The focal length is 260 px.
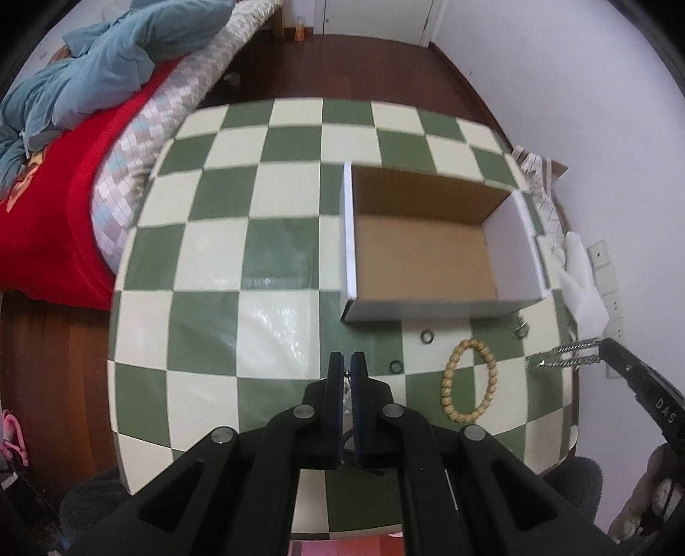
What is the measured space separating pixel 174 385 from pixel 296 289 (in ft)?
0.50

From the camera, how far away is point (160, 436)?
17.9 centimetres

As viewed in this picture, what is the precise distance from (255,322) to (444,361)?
18.0cm

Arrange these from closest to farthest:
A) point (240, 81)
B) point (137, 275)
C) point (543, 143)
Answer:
point (137, 275) → point (543, 143) → point (240, 81)

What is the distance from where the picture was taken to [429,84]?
1.14 metres

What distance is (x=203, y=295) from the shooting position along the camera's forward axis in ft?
0.74

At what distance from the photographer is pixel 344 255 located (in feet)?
0.61

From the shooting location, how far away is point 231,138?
0.953ft

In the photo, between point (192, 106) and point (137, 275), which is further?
point (192, 106)

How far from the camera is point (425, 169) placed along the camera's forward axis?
0.30m

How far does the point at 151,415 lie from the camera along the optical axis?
0.18 metres

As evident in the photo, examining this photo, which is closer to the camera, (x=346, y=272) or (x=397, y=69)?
(x=346, y=272)

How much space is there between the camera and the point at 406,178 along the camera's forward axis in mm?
218

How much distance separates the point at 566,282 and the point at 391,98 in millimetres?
1128

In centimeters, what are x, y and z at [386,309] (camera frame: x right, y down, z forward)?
(3.1, 1.4, 19.3)

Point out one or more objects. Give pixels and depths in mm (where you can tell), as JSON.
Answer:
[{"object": "bench", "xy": [257, 257], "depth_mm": 244}, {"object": "wooden bead bracelet", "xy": [470, 381]}]

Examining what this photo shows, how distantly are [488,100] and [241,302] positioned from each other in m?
1.56

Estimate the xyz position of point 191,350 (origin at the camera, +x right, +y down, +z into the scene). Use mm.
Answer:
(-143, 56, 211)
